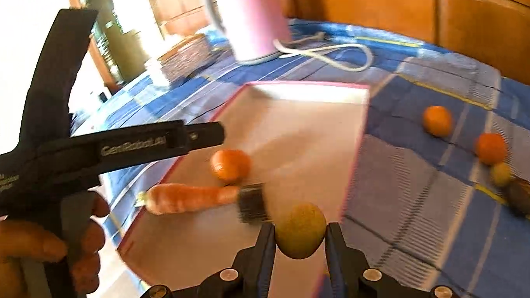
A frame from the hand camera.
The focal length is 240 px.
[INFO] farther of the carrot near (165, 198) and the small yellow fruit near (299, 233): the carrot
[INFO] the small yellow fruit near (299, 233) grasp width: 2.7 cm
